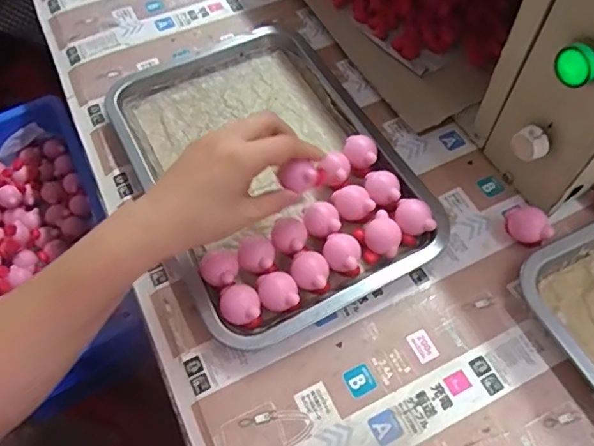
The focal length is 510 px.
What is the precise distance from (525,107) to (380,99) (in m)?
0.146

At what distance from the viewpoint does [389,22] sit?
52.3cm

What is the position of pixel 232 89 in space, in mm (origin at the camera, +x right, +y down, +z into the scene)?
(-65, -135, 515)

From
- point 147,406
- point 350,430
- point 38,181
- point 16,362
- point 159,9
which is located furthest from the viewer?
point 147,406

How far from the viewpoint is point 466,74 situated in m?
0.498

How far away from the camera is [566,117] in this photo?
36.9 centimetres

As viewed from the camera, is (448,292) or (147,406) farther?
(147,406)

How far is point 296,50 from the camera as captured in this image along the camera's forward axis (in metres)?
0.513

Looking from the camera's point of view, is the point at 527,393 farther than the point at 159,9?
No

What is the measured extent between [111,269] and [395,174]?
240 mm

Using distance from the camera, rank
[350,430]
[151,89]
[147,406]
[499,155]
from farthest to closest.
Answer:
[147,406] → [151,89] → [499,155] → [350,430]

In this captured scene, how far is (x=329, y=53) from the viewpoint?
0.538 metres

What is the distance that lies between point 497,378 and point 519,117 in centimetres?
20.6

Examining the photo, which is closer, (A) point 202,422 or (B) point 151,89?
(A) point 202,422

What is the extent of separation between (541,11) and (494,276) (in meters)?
0.200

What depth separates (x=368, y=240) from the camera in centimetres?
40.9

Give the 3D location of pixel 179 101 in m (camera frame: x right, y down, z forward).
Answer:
(-0.118, -0.122, 0.507)

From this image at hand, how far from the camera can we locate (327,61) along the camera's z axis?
1.738 ft

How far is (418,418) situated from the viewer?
0.361 metres

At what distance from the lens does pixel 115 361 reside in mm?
569

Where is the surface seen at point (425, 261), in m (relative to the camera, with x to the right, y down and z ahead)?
(0.102, 0.030, 0.402)

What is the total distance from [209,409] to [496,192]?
303 mm

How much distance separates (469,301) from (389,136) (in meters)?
0.174
